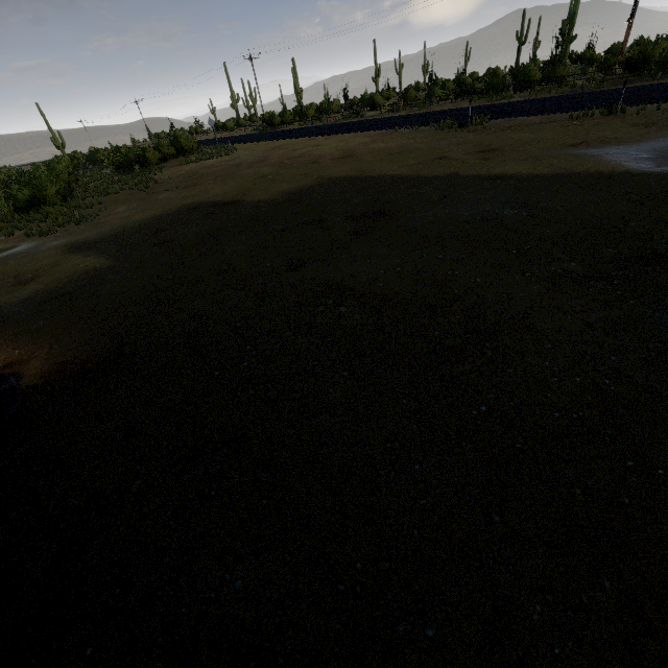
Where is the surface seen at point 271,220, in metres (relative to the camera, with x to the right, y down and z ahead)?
(-1.90, -3.46, 10.20)

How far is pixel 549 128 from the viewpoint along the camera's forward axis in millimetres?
13656

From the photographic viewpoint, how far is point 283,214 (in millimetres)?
10523

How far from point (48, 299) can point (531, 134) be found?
57.0 ft

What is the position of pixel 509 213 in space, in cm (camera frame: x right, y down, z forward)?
(380, -261, 722)

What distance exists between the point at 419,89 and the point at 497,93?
46665mm

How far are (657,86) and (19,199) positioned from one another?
3747 cm

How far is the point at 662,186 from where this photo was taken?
7129 mm

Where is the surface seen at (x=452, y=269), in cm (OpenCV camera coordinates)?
(201, -109, 567)

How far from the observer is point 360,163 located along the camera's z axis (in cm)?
1509

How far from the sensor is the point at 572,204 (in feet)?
23.2

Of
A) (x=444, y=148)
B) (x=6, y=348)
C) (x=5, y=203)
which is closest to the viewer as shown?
(x=6, y=348)

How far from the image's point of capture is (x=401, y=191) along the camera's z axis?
1028cm

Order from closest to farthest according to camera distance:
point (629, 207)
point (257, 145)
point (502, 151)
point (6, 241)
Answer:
point (629, 207) < point (502, 151) < point (6, 241) < point (257, 145)

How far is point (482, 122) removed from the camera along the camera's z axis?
16953mm

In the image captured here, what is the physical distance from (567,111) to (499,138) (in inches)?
199

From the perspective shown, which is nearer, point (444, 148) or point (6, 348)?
point (6, 348)

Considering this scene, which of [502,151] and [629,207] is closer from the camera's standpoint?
[629,207]

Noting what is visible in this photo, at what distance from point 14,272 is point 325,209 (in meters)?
9.85

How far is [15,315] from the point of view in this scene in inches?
293

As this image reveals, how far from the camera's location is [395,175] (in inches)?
471

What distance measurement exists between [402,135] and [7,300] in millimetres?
19497

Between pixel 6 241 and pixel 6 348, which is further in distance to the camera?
pixel 6 241
